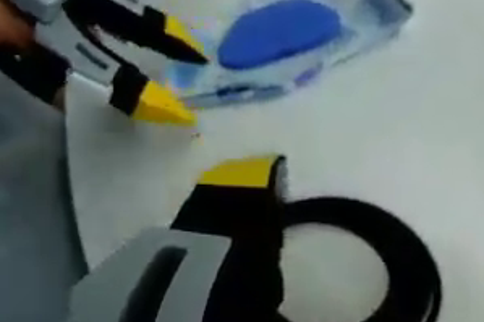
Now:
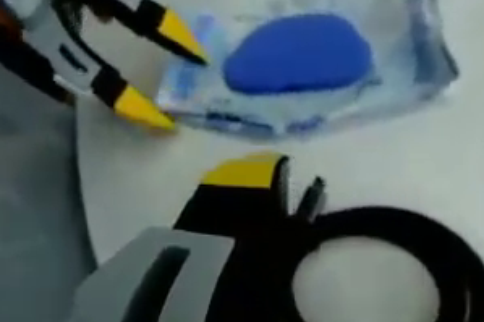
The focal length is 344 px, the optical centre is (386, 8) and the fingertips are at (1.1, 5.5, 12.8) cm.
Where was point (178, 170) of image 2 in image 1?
[166, 168]
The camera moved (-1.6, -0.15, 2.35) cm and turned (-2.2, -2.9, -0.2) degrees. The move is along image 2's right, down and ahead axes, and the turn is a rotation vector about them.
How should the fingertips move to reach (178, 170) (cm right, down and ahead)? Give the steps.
Same point in image 1: (166, 168)
Lens distortion: too large to triangulate
Estimated depth ≈ 17.7 cm
Right of the camera ≈ -13.6 cm
Down from the camera ≈ 10.6 cm
Offset = (right, down, depth) − fingertips = (-13.6, 10.6, 17.7) − (1.1, 5.5, 12.8) = (-14.7, 5.1, 4.9) cm
If I closed now, would that point be between the fingertips? no
